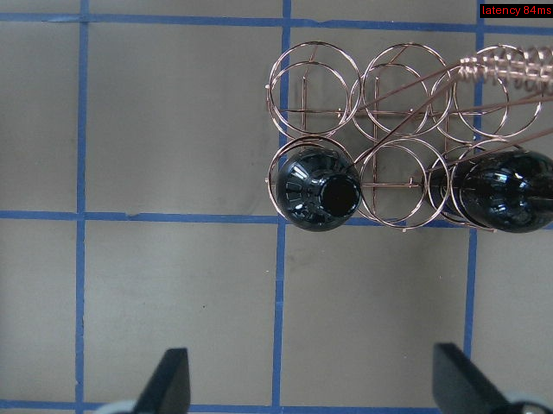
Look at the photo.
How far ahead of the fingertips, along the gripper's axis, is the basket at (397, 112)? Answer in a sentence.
The fingertips would come level with the basket at (397, 112) after a forward move of 13.3 inches.
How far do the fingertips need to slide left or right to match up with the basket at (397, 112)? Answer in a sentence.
The left/right gap between the gripper fingers and the basket at (397, 112) measures 5.2 inches to the right.
